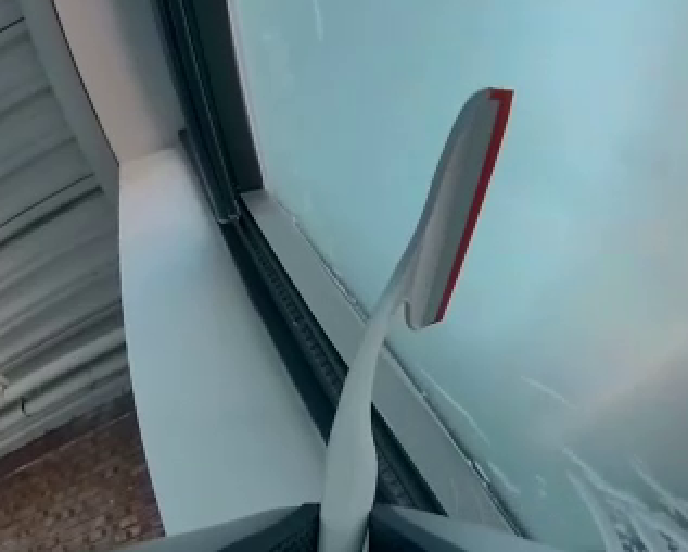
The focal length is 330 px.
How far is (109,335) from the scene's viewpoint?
1.358m

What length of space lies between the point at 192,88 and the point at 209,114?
0.051 meters

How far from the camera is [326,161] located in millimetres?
375

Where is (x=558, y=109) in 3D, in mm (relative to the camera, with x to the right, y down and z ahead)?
(93, -78, 127)

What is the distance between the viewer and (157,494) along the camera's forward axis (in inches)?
13.38

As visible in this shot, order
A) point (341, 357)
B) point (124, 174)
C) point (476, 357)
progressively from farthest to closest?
point (124, 174), point (341, 357), point (476, 357)

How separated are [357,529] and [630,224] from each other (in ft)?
0.509

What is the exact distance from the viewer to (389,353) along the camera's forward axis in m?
0.378

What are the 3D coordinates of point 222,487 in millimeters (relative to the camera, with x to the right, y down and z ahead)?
(-160, 263, 348)

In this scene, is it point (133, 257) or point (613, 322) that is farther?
point (133, 257)

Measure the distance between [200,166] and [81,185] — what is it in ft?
3.685

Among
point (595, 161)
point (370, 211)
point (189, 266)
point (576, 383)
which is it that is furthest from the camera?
point (189, 266)

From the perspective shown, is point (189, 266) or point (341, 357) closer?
point (341, 357)

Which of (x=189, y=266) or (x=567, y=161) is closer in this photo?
(x=567, y=161)

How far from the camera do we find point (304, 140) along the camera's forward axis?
1.339 feet

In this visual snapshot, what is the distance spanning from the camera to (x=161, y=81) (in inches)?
41.05

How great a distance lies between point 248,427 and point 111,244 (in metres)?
1.526

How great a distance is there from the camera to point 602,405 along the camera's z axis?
0.138 metres

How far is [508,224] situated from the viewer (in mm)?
174

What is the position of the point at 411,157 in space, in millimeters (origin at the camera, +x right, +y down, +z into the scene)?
(49, -89, 241)

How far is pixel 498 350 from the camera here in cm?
20.8

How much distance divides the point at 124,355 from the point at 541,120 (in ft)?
5.941

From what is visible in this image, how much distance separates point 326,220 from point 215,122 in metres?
0.303
